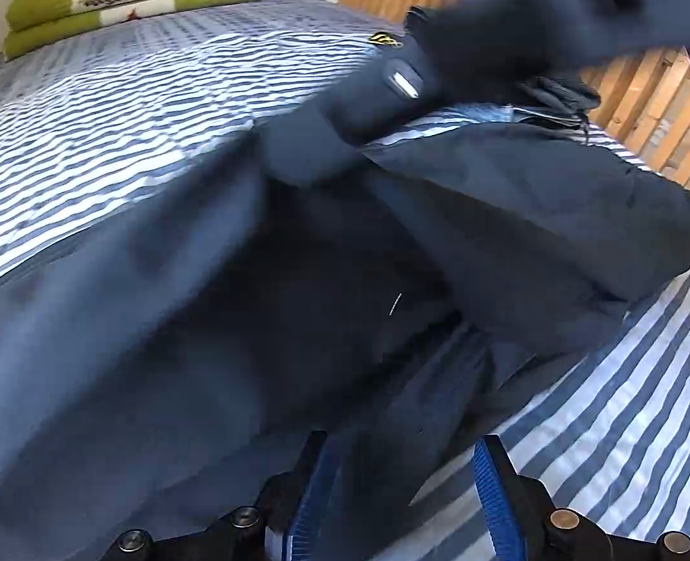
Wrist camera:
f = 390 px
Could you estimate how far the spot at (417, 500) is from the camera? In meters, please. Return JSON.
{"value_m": 0.135}
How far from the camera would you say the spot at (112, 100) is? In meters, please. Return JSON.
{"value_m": 0.405}
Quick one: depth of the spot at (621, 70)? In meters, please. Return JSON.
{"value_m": 0.517}
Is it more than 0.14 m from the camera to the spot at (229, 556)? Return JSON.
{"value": false}
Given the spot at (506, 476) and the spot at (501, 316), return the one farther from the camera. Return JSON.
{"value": "spot at (501, 316)"}
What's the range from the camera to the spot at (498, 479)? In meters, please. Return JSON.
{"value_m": 0.083}
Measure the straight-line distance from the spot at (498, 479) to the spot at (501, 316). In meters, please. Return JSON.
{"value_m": 0.110}
